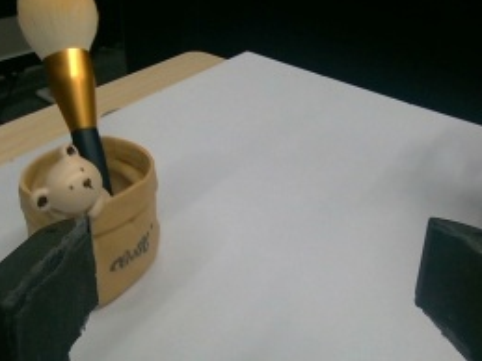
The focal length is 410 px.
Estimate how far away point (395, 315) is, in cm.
26.9
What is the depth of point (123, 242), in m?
0.234
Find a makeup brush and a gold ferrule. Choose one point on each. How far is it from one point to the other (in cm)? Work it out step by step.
Makeup brush: at (58, 12), depth ≈ 22.8 cm
Gold ferrule: at (69, 64), depth ≈ 23.5 cm
Offset across the image ≈ 2.7 cm
Depth offset = 23.5 − 22.8 = 0.7 cm
Straight-line distance = √(offset across the image² + depth offset²) = √(2.7² + 0.7²) = 2.8 cm
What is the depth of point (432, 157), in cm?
42.1
